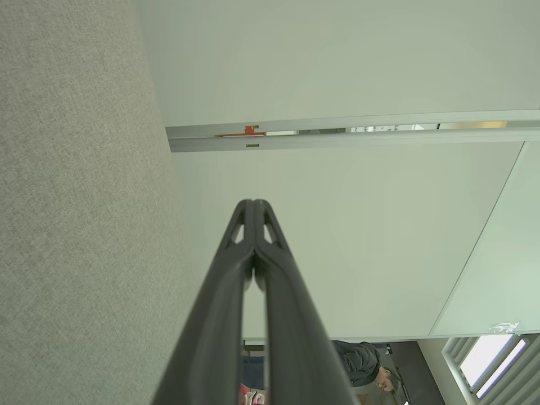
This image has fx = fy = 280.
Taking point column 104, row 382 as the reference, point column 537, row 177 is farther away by 24.1 in.
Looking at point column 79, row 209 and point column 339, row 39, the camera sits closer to point column 79, row 209.
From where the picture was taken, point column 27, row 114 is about 6.1 in away.
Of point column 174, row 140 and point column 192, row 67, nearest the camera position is point column 192, row 67.
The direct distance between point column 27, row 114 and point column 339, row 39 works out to 25.2 in.
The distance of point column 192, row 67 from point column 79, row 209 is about 21.6 in.
